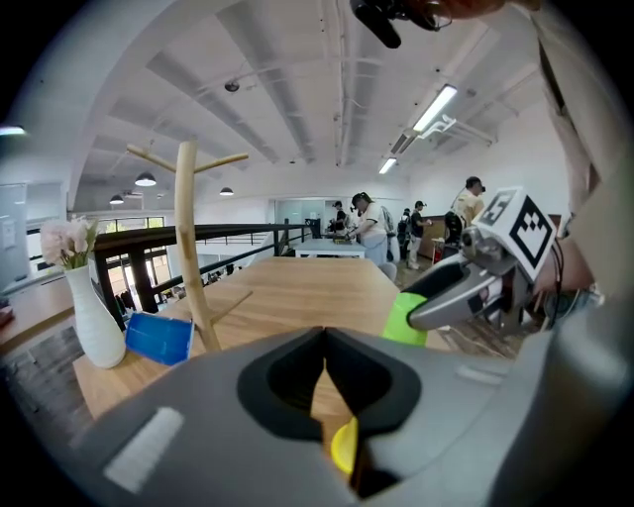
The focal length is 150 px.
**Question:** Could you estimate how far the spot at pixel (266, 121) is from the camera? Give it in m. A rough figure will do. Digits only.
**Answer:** 2.97

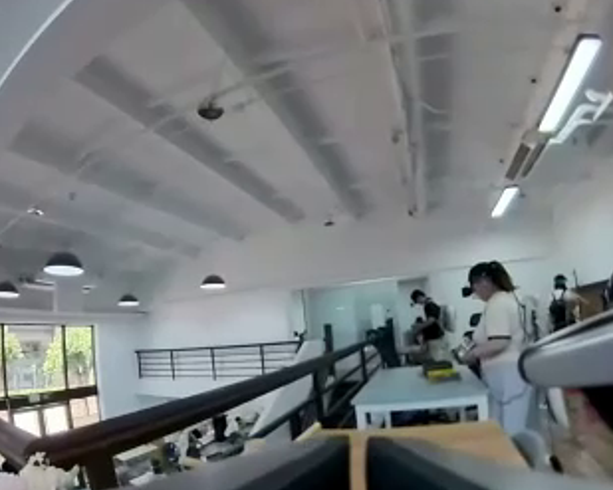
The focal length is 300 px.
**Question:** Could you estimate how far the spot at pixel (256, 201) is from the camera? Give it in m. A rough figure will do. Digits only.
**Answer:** 5.44

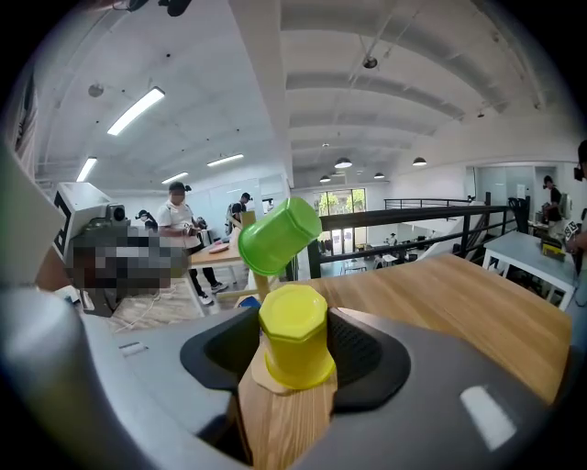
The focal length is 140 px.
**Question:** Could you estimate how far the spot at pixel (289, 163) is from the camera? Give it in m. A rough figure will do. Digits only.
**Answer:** 3.22

